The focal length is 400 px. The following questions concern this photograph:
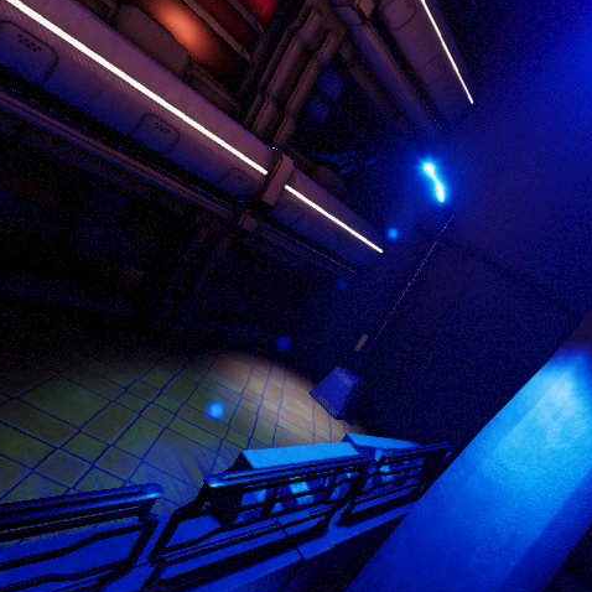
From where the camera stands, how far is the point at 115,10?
20.8 ft

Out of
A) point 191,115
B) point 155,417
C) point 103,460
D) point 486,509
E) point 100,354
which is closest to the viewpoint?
point 486,509

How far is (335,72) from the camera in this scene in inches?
368

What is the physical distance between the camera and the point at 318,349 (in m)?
12.3

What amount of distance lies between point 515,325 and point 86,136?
9967 mm

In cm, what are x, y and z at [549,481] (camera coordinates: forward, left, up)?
(456, -307, -224)

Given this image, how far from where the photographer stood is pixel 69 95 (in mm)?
5788

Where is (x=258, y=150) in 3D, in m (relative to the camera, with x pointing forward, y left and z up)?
(7.75, 0.70, 2.78)

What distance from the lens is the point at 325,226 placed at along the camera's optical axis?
31.6 ft

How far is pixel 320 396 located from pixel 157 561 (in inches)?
285

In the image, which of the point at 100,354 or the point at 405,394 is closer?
the point at 100,354

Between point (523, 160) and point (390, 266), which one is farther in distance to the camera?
point (390, 266)

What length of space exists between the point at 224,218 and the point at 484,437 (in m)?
6.21

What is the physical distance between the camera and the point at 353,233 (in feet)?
34.3

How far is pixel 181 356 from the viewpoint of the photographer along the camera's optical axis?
28.4 ft

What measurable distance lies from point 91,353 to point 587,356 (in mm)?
7921

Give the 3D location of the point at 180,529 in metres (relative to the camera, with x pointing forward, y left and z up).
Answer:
(4.51, 1.31, -2.67)

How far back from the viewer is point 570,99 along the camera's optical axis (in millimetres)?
9254

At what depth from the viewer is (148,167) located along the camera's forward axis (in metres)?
6.97

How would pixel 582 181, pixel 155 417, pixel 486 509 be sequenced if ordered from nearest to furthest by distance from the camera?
pixel 486 509 < pixel 155 417 < pixel 582 181

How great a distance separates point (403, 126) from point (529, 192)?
3.84 m

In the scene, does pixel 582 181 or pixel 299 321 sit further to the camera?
pixel 299 321

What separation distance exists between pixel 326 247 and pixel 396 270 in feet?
7.48
